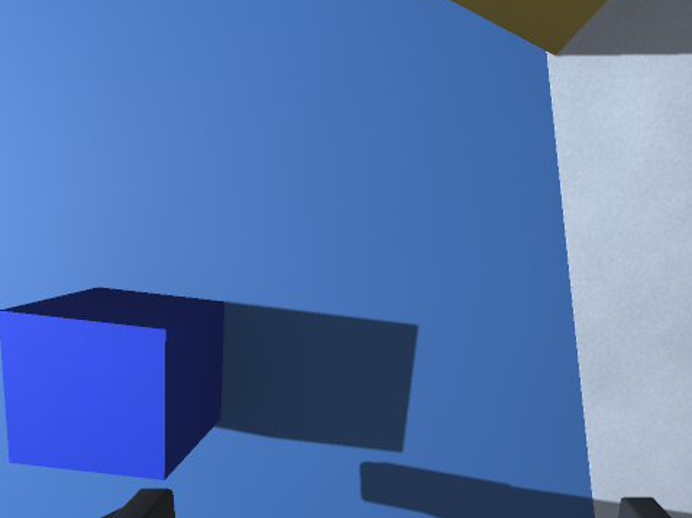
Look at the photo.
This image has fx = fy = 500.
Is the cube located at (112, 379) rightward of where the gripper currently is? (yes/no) No.
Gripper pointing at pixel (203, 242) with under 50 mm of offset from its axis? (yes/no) No.
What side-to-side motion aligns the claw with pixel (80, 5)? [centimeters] Best guess: 7.0 cm left.
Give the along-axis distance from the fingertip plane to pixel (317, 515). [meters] Close to 0.029 m.
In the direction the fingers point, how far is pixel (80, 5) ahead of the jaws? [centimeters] Estimated 2.7 cm.
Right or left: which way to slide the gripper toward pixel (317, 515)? Should be left.
